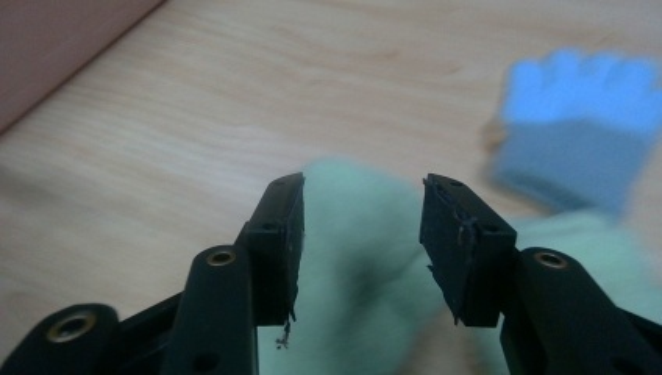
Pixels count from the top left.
1. What's the depth to the soft pale-green fleece mitten at (359, 274)?
approx. 10.9 cm
2. What is the distance between the camera and the grey cuff at (583, 117)?
approx. 17.6 cm
3. Quick one: depth of the surface at (334, 150)?
approx. 19.1 cm
